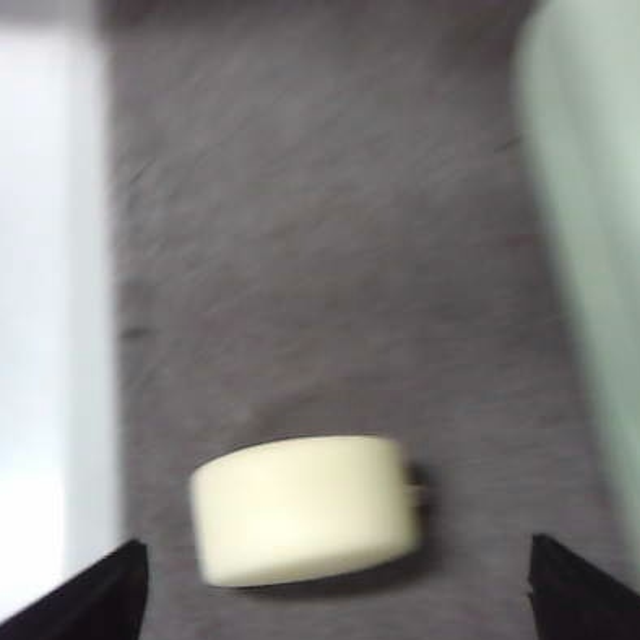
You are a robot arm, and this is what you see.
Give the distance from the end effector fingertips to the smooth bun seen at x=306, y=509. 0.069 metres
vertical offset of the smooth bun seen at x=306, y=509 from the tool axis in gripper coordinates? down by 0.027 metres
